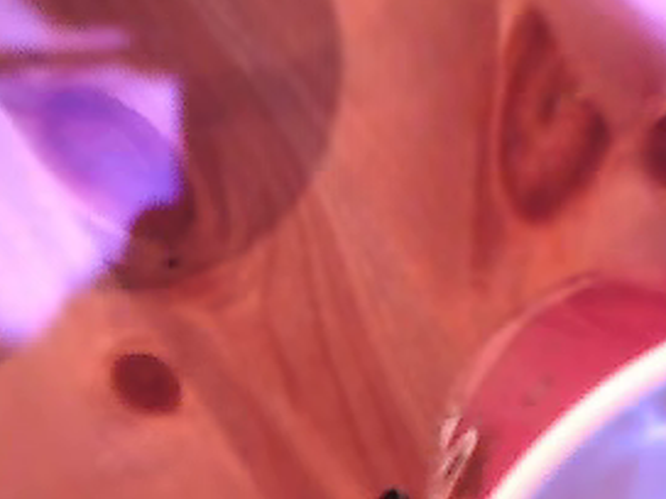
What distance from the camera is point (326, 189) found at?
0.713 ft

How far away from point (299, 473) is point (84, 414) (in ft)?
0.14

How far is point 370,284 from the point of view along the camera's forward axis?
218 millimetres

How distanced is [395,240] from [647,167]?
52 millimetres

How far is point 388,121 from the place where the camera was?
217mm

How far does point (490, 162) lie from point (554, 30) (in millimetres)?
28

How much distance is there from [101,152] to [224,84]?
0.03 metres

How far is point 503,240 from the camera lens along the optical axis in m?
0.22

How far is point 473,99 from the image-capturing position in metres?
0.22

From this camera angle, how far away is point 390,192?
0.22 meters

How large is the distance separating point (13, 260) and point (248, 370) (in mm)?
49

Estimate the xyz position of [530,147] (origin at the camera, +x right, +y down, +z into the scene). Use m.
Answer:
(0.039, -0.020, 0.217)

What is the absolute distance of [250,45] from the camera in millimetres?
216

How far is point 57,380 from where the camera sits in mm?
219

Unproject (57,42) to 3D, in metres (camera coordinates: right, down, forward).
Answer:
(-0.051, -0.039, 0.216)

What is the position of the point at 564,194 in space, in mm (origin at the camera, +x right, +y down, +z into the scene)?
(46, -11, 217)

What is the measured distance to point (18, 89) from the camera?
0.22 m

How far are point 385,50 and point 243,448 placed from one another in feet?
0.27
